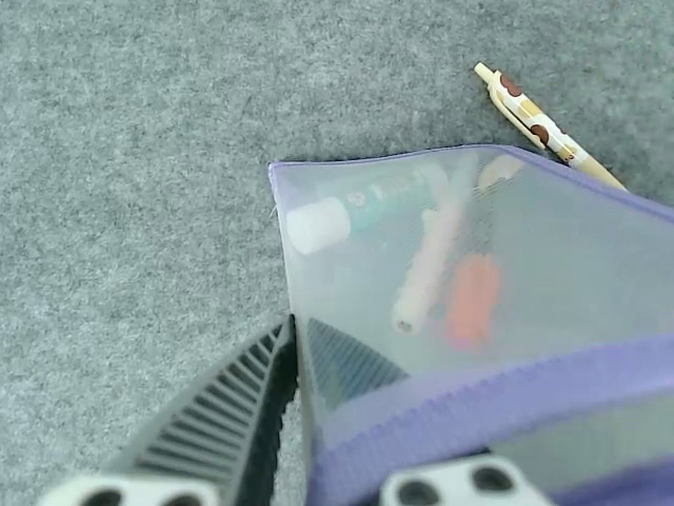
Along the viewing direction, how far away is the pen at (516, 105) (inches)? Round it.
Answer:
10 inches
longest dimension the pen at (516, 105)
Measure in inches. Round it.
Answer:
3 inches
